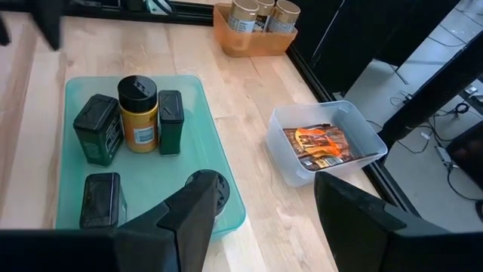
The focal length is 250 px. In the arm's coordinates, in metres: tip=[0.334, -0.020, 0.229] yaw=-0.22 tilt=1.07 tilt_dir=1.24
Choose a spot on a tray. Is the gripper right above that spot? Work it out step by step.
Tray: at (155, 174)
Where the gripper would land: below the picture
Error right in the picture ≈ -0.093 m
Error up in the picture ≈ 0.129 m
Picture right, in the arm's axes = (cos(yaw), sin(yaw)) = (cos(-0.22), sin(-0.22)) = (0.976, -0.218)
Picture up, in the arm's axes = (-sin(yaw), cos(yaw)) = (0.218, 0.976)
Move = error right × picture right + error up × picture up = -0.093 × (0.976, -0.218) + 0.129 × (0.218, 0.976) = (-0.063, 0.146) m
Target = tip + move = (0.334, -0.020) + (-0.063, 0.146) = (0.271, 0.126) m
Distance to move = √((-0.063)² + 0.146²) = 0.159 m
Lined up (within 0.02 m)? 0.159 ≥ 0.02, so no
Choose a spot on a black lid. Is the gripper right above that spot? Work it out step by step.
Black lid: at (136, 86)
Where the gripper would land: below the picture
Error right in the picture ≈ -0.119 m
Error up in the picture ≈ 0.178 m
Picture right, in the arm's axes = (cos(yaw), sin(yaw)) = (cos(-0.22), sin(-0.22)) = (0.976, -0.218)
Picture up, in the arm's axes = (-sin(yaw), cos(yaw)) = (0.218, 0.976)
Move = error right × picture right + error up × picture up = -0.119 × (0.976, -0.218) + 0.178 × (0.218, 0.976) = (-0.077, 0.200) m
Target = tip + move = (0.334, -0.020) + (-0.077, 0.200) = (0.257, 0.180) m
Distance to move = √((-0.077)² + 0.200²) = 0.214 m
Lined up (within 0.02 m)? 0.214 ≥ 0.02, so no
